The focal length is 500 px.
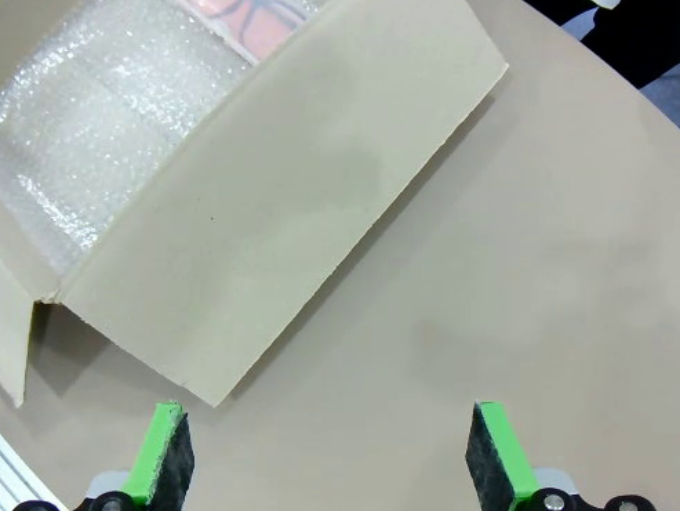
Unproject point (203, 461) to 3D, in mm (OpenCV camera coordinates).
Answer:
(-101, 148, 332)

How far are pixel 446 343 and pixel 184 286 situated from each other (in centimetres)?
18.3

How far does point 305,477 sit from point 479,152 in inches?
10.84

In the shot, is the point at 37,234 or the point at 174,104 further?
the point at 174,104

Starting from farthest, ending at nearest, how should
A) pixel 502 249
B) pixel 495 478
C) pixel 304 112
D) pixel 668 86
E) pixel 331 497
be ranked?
pixel 668 86
pixel 502 249
pixel 331 497
pixel 304 112
pixel 495 478

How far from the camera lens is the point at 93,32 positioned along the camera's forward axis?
0.40m

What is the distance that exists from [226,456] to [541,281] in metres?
0.27

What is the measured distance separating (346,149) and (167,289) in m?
0.14

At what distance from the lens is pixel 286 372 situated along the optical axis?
0.34 metres

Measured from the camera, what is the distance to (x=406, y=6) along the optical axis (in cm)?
31.1

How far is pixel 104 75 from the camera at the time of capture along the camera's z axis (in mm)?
390

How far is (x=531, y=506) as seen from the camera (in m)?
0.08

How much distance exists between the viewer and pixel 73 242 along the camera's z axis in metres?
0.34

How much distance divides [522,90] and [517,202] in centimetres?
10.1

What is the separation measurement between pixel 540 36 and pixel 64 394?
50.3cm

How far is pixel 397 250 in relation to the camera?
0.36 m

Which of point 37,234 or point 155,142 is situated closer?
point 37,234

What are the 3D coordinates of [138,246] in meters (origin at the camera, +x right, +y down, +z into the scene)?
(-0.117, -0.006, 0.273)

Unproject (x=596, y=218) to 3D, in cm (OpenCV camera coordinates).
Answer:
(20.4, -3.2, 36.2)

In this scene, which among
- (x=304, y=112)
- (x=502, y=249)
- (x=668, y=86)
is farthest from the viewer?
(x=668, y=86)

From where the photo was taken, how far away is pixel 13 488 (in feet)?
1.15

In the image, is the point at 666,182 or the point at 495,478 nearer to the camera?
the point at 495,478

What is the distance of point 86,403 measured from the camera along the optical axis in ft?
1.12
